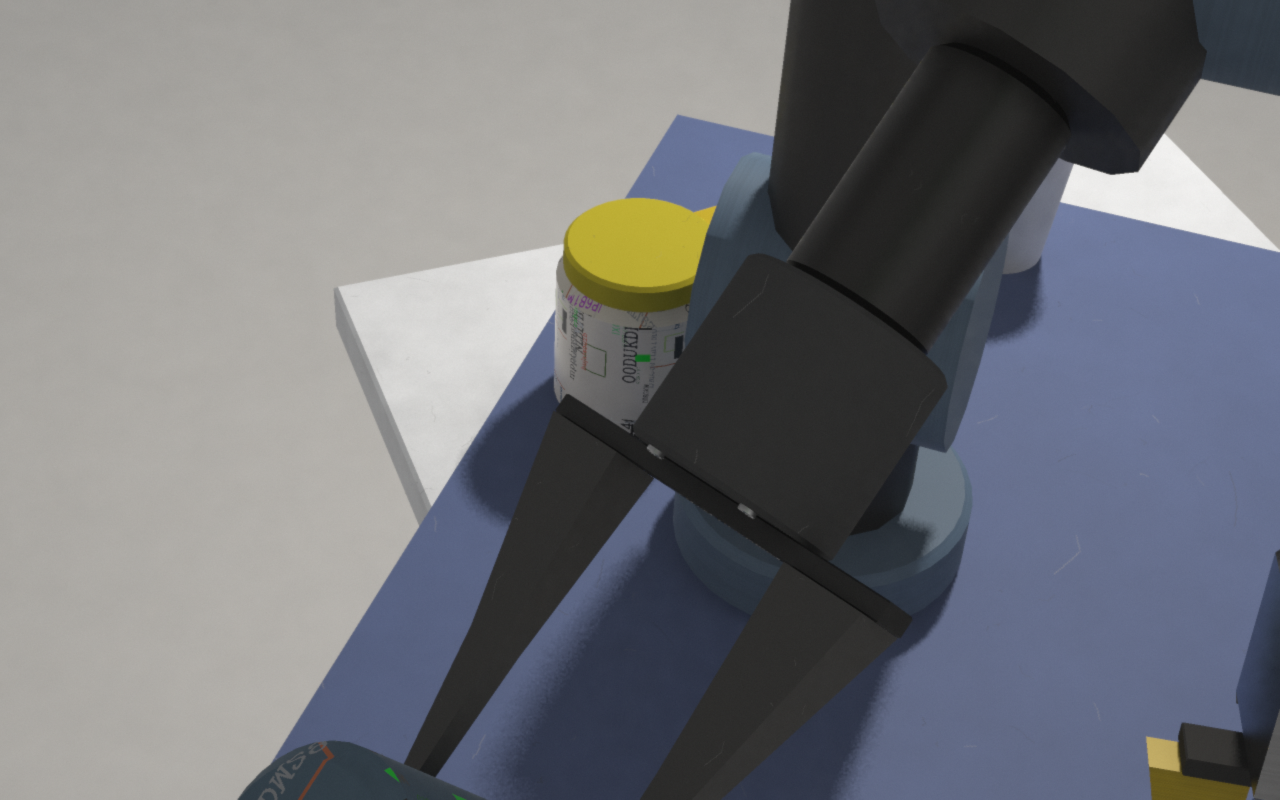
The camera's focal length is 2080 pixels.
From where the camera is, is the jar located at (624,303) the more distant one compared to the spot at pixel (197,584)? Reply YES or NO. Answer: NO
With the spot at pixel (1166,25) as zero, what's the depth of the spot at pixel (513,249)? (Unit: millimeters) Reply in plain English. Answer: The front-to-back separation from the spot at pixel (1166,25) back to the spot at pixel (513,249) is 2052 mm.
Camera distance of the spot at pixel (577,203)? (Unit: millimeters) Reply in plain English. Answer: Relative to the camera, the spot at pixel (577,203) sits at a depth of 2624 mm.
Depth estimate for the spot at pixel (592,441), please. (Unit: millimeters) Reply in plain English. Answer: The spot at pixel (592,441) sits 540 mm from the camera.
